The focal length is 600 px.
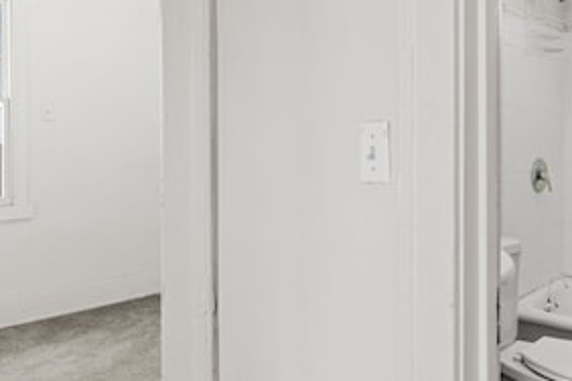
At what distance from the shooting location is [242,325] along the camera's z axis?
1517mm

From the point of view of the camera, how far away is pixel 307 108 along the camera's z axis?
1270 mm

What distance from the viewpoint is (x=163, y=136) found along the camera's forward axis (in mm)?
1633

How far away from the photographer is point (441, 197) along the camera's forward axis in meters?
0.98

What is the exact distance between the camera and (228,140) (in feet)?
4.97

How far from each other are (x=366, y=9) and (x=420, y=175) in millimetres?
343

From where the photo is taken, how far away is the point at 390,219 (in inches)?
42.7

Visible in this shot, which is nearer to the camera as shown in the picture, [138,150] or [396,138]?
[396,138]

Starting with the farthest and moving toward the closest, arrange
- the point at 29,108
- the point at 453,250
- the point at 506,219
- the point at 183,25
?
the point at 29,108 > the point at 506,219 > the point at 183,25 > the point at 453,250

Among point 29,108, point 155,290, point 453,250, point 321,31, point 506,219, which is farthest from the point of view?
point 155,290

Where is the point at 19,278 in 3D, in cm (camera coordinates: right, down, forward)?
(-167, 54, 409)

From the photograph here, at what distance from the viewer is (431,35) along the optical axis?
0.98 meters

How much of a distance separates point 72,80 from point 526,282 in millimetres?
3200

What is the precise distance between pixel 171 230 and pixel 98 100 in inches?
121

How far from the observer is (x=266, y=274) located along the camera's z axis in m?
1.42

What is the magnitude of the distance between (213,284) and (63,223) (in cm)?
300

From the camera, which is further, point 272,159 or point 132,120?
point 132,120

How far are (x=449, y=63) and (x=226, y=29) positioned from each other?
711 mm

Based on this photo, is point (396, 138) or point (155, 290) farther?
point (155, 290)

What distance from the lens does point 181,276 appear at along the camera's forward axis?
5.26ft

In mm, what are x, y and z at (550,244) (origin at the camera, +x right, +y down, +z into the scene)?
(1462, 294, 3204)

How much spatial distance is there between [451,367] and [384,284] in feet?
0.62

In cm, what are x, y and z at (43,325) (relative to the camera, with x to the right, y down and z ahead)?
(-151, 84, 408)
